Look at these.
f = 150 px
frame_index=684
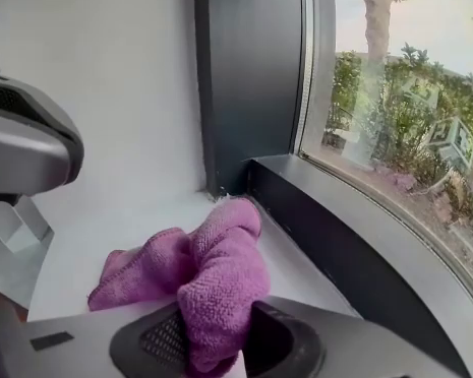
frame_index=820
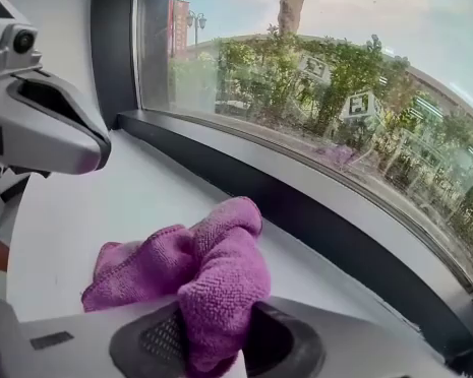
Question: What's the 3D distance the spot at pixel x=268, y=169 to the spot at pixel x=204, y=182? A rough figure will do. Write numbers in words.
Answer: ninety-eight millimetres

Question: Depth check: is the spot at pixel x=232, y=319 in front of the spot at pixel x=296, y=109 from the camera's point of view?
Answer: yep

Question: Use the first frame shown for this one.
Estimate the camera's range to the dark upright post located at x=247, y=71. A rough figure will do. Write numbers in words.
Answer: one hundred thirty-eight millimetres

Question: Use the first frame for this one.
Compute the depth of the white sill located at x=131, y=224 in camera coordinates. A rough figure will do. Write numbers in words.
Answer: one hundred sixty-three millimetres

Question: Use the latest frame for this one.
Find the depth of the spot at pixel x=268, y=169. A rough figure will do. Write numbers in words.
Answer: one hundred sixty millimetres

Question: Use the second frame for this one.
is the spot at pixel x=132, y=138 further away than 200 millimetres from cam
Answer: yep

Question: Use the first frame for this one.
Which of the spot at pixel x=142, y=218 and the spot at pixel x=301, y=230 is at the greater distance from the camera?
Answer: the spot at pixel x=142, y=218

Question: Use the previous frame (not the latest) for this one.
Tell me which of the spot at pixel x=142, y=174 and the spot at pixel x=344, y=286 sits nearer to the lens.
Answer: the spot at pixel x=344, y=286

